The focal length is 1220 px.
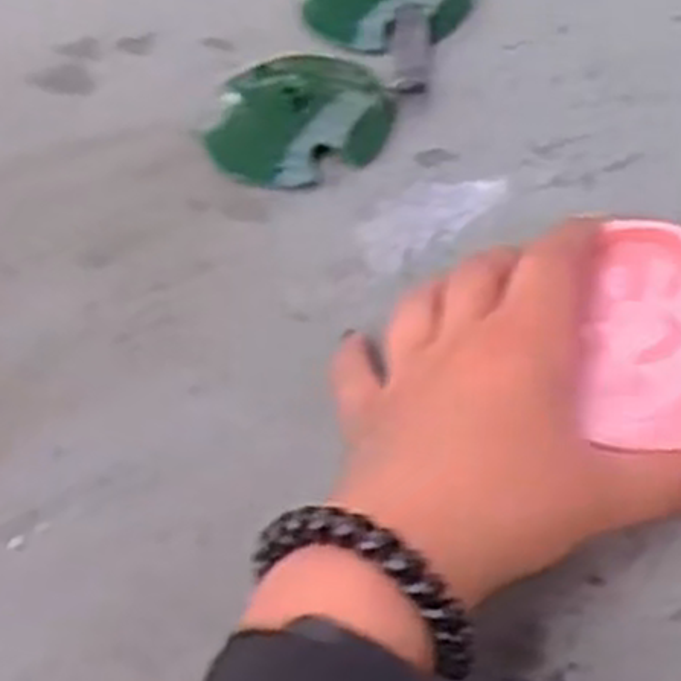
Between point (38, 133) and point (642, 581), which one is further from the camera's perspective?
point (38, 133)

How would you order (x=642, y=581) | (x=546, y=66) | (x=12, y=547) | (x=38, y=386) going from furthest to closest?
(x=546, y=66), (x=38, y=386), (x=12, y=547), (x=642, y=581)

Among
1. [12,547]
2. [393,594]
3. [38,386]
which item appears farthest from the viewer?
[38,386]

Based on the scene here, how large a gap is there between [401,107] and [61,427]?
0.609 ft

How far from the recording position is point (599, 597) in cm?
35.0

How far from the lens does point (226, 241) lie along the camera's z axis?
45.5cm

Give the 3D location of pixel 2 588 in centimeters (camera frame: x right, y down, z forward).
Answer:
(-10.0, 7.4, 37.9)

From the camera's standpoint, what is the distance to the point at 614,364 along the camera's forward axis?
0.372m

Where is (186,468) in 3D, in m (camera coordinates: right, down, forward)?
(-0.049, 0.041, 0.398)

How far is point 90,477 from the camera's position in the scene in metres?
0.405

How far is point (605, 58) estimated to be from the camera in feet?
1.643

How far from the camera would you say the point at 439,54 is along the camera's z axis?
51.3cm

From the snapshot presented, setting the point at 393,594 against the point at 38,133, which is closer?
the point at 393,594

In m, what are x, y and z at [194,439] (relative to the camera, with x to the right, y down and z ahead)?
(-0.047, 0.032, 0.406)

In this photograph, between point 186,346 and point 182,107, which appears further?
point 182,107

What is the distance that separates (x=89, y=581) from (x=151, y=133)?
197 mm

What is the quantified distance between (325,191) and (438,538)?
19.8 cm

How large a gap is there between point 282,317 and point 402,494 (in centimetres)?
13.7

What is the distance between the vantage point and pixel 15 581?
0.380 meters

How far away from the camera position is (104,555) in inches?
15.04

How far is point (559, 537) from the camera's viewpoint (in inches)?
12.60

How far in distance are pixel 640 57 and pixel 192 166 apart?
0.189 metres

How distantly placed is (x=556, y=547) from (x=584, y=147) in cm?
20.1
